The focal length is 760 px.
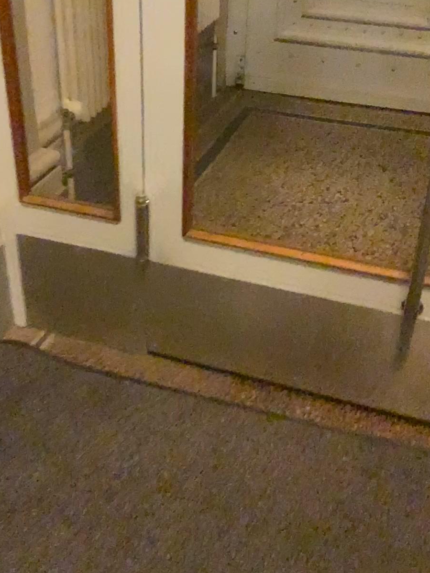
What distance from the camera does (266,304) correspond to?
6.17 ft

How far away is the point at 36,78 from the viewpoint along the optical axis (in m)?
2.38

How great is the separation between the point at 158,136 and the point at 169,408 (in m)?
0.70

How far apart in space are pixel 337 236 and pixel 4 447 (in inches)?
58.5

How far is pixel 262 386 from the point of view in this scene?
79.8 inches

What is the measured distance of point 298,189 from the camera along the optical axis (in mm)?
3107

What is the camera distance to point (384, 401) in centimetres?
194

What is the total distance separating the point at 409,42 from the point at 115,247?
7.66 ft

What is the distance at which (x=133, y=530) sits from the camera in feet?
5.46

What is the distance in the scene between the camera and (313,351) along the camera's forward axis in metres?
1.92

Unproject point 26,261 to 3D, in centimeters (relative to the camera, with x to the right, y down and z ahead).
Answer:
(-52, -7, 210)

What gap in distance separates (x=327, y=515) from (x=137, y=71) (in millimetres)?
1073

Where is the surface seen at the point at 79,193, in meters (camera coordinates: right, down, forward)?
(-0.50, -0.34, 2.78)

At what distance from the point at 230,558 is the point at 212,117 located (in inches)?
99.3

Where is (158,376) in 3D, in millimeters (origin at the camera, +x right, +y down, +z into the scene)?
(-153, 242, 2083)

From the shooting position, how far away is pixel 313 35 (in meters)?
3.80

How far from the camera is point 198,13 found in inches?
143
